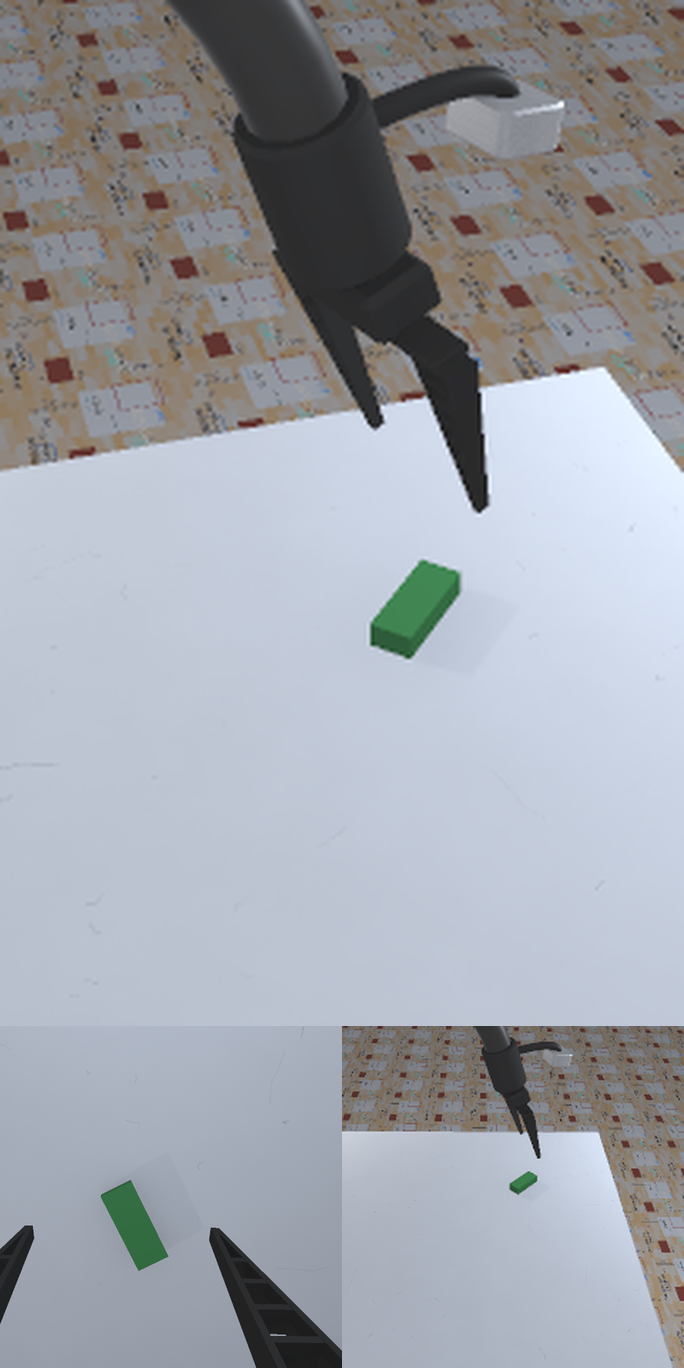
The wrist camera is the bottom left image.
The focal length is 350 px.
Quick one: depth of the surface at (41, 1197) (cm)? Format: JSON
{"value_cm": 24.8}
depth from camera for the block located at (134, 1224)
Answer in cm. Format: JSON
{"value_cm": 24.7}
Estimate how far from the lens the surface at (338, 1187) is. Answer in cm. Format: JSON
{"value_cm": 28.3}
